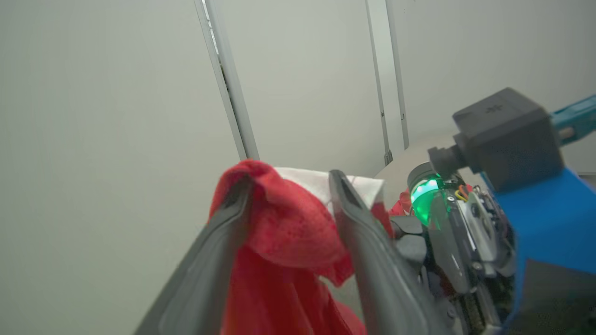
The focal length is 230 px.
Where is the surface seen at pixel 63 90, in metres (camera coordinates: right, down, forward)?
(-0.451, -0.134, 0.408)

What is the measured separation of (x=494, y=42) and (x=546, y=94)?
279 mm

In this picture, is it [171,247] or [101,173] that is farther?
[171,247]

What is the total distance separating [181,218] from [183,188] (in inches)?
3.12

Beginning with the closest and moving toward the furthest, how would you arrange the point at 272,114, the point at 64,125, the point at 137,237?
the point at 64,125 → the point at 137,237 → the point at 272,114

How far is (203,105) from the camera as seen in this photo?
0.622 meters

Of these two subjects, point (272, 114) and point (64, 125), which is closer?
point (64, 125)

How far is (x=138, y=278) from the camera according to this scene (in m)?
0.505

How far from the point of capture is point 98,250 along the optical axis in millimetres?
451

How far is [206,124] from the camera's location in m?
0.629

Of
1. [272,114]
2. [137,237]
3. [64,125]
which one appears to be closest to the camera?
[64,125]

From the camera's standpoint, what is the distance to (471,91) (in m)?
0.969

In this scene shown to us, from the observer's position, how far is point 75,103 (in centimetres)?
42.3

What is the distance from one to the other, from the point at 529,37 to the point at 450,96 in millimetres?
329

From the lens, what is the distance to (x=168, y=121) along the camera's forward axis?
0.556m

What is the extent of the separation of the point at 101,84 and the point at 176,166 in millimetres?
231

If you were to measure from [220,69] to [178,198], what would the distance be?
0.375 m

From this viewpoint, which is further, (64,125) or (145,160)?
(145,160)

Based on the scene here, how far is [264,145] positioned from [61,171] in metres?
0.500

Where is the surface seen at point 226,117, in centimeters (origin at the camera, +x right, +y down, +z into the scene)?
(-21.3, -13.0, 67.5)

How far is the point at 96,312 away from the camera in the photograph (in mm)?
445

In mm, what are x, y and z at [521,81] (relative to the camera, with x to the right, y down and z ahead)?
(878, -313, 852)

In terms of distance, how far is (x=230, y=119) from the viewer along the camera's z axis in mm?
684
